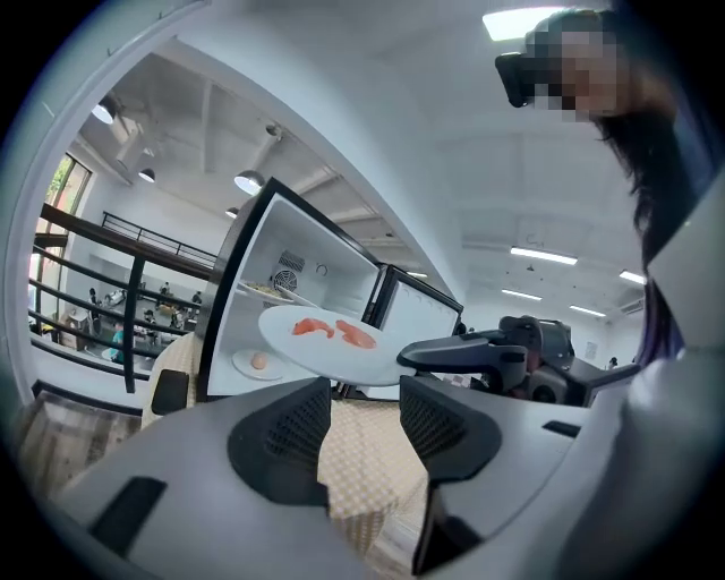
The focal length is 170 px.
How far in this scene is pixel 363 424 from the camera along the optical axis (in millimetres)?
433

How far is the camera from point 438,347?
0.138 meters

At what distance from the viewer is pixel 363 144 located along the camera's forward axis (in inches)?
52.06

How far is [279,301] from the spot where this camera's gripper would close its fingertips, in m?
0.325

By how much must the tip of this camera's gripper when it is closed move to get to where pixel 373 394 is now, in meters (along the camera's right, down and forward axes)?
(0.017, 0.267, 0.375)

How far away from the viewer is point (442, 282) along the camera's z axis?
3743 millimetres

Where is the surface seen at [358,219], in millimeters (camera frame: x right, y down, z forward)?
(-176, -1892, 4235)

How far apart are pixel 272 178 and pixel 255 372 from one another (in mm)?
448

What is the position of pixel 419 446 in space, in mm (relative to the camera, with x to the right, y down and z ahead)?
(29, 83, 70)

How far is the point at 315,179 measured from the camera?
140.14 inches

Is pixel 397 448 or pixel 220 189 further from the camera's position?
pixel 220 189

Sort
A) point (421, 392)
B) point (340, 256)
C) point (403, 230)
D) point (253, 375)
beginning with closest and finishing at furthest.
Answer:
point (421, 392), point (253, 375), point (340, 256), point (403, 230)

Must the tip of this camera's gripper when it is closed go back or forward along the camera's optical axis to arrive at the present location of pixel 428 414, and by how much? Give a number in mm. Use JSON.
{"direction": "back", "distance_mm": 41}

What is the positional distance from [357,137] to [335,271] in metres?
1.464

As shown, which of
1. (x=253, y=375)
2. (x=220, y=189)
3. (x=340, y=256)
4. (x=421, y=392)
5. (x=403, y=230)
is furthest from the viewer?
(x=220, y=189)

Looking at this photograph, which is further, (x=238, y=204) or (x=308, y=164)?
(x=238, y=204)

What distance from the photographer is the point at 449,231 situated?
10.547 feet

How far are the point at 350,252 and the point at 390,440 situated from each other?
1.789 feet

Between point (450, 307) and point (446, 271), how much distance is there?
3.270 m

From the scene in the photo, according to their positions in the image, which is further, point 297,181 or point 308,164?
point 297,181

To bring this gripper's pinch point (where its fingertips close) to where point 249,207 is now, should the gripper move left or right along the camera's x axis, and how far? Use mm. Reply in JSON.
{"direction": "left", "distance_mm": 231}

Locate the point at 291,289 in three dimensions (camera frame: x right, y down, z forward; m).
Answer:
(-0.250, -0.009, 0.555)

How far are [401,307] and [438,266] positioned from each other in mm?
2953

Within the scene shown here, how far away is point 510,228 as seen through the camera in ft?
9.366

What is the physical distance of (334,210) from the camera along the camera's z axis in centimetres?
441.3

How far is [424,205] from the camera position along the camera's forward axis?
231.3 cm

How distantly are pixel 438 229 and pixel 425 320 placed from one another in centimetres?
275.6
